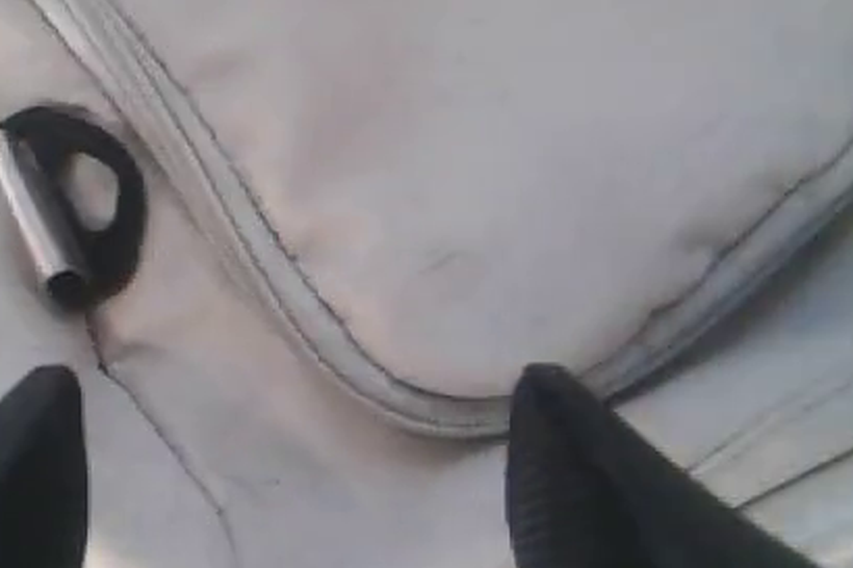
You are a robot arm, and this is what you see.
What's the approach-axis offset to the zip slider located at x=84, y=265 from the fingertips?

5.8 cm ahead.

How far is the zip slider located at x=84, y=265 displaced sideways from the gripper fingers?

Best guess: 3.6 cm to the left.

